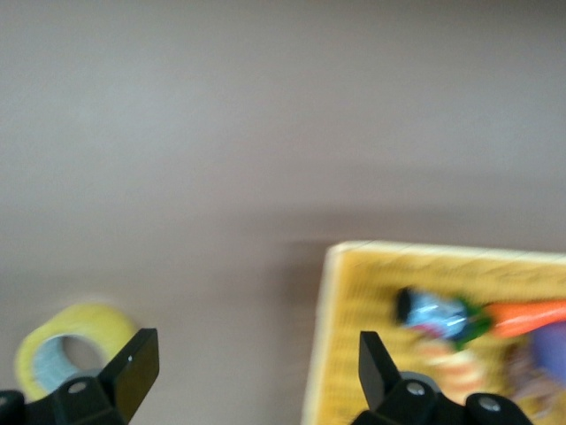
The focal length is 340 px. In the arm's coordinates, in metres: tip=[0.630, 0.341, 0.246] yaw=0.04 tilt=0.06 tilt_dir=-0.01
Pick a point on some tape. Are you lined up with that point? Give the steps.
Tape: pixel (44, 367)
Where the gripper would land: (262, 239)
Gap right in the picture ≈ -0.255 m
Gap up in the picture ≈ -0.141 m
Picture right, in the arm's axes = (cos(yaw), sin(yaw)) = (cos(0.04), sin(0.04)) = (0.999, 0.040)
Picture up, in the arm's axes = (-sin(yaw), cos(yaw)) = (-0.040, 0.999)
Move = gap right * picture right + gap up * picture up = -0.255 * (0.999, 0.040) + (-0.141) * (-0.040, 0.999) = (-0.249, -0.151) m
New position = tip + move = (0.630, 0.341) + (-0.249, -0.151) = (0.381, 0.190) m
Length of the move = sqrt((-0.249)^2 + (-0.151)^2) = 0.291 m
Lined up (within 0.02 m)? 0.291 >= 0.02, so no
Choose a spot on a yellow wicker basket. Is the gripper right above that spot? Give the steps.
Yellow wicker basket: pixel (366, 274)
Where the gripper would land: (262, 239)
Gap right in the picture ≈ 0.126 m
Gap up in the picture ≈ -0.045 m
Picture right, in the arm's axes = (cos(yaw), sin(yaw)) = (cos(0.04), sin(0.04)) = (0.999, 0.040)
Picture up, in the arm's axes = (-sin(yaw), cos(yaw)) = (-0.040, 0.999)
Move = gap right * picture right + gap up * picture up = 0.126 * (0.999, 0.040) + (-0.045) * (-0.040, 0.999) = (0.128, -0.040) m
New position = tip + move = (0.630, 0.341) + (0.128, -0.040) = (0.758, 0.301) m
Length of the move = sqrt(0.128^2 + (-0.040)^2) = 0.134 m
Lined up (within 0.02 m)? 0.134 >= 0.02, so no
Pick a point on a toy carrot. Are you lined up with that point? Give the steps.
Toy carrot: pixel (522, 318)
Where the gripper would land: (262, 239)
Gap right in the picture ≈ 0.311 m
Gap up in the picture ≈ -0.099 m
Picture right, in the arm's axes = (cos(yaw), sin(yaw)) = (cos(0.04), sin(0.04)) = (0.999, 0.040)
Picture up, in the arm's axes = (-sin(yaw), cos(yaw)) = (-0.040, 0.999)
Move = gap right * picture right + gap up * picture up = 0.311 * (0.999, 0.040) + (-0.099) * (-0.040, 0.999) = (0.315, -0.086) m
New position = tip + move = (0.630, 0.341) + (0.315, -0.086) = (0.945, 0.255) m
Length of the move = sqrt(0.315^2 + (-0.086)^2) = 0.327 m
Lined up (within 0.02 m)? 0.327 >= 0.02, so no
